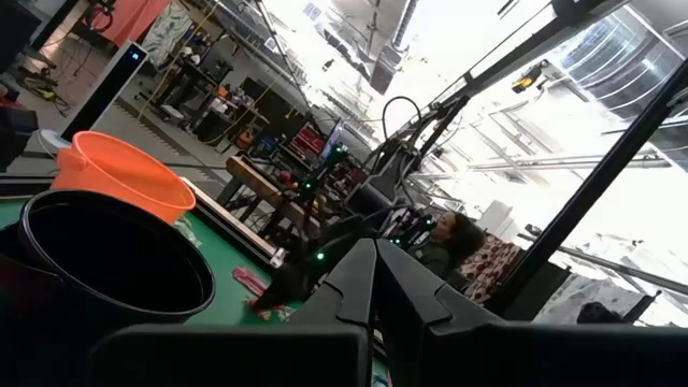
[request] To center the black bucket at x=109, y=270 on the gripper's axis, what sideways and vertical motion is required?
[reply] left 23.6 centimeters, down 12.2 centimeters
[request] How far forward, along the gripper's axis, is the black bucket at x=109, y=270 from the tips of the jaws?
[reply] about 18.6 centimeters
